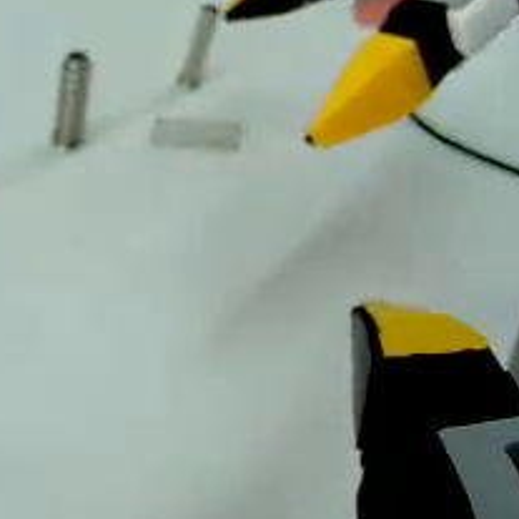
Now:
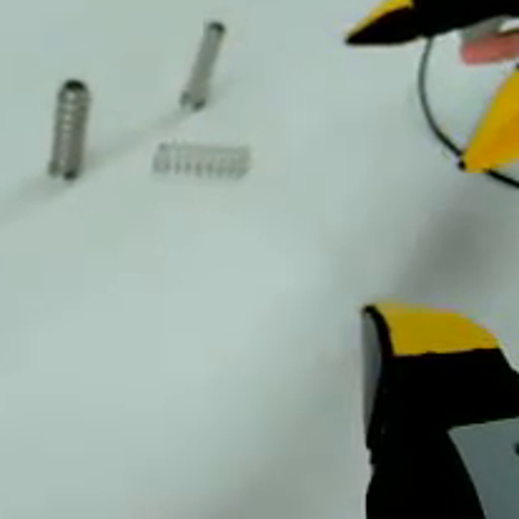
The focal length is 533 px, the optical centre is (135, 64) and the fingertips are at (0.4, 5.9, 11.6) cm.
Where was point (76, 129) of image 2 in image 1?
[78, 100]
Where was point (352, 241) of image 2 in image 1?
[342, 219]
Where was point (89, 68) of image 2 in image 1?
[90, 42]
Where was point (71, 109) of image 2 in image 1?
[74, 80]
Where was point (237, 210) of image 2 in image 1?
[231, 184]
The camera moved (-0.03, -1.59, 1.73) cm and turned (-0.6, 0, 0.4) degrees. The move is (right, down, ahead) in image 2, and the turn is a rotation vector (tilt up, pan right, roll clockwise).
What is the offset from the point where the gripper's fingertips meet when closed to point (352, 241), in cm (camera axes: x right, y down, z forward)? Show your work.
In image 1: (342, 219)
Lens distortion: too large to triangulate
Depth by eye ≈ 26.3 cm
Right of the camera ≈ 11.9 cm
Down from the camera ≈ 9.7 cm
Offset = (right, down, depth) - fingertips = (11.9, 9.7, 26.3) - (0.4, 5.9, 11.6) = (11.5, 3.8, 14.7) cm
Is that point where the fingertips would close? no
